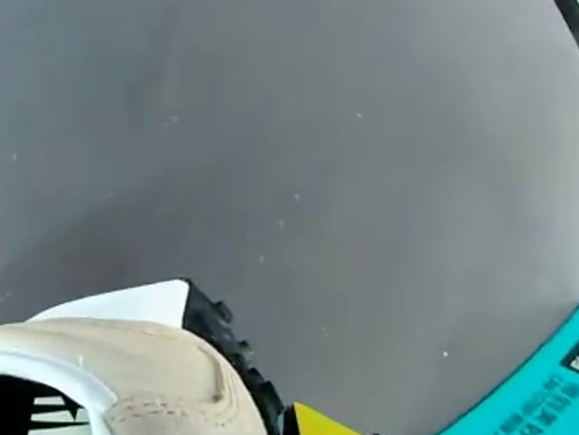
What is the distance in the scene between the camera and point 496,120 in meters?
0.306

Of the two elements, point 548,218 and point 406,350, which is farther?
point 548,218

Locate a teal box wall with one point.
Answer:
(545,429)

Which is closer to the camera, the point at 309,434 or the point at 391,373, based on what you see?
the point at 309,434

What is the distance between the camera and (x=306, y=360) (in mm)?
253

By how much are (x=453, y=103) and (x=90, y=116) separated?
311mm

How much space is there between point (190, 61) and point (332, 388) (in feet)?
0.932

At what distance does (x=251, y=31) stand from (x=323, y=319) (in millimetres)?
236

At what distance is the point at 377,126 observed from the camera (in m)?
0.272

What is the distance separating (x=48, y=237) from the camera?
21.2 cm

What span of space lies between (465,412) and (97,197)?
401mm

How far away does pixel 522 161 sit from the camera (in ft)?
1.028

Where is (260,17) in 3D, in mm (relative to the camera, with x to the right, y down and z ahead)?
(-20, -169, 253)

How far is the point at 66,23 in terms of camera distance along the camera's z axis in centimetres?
21.7

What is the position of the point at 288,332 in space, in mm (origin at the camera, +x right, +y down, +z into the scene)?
(0, 87, 251)

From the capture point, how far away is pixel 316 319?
10.07 inches

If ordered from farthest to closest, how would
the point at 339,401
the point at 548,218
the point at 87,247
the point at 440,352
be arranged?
1. the point at 548,218
2. the point at 440,352
3. the point at 339,401
4. the point at 87,247

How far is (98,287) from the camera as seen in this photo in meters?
0.220
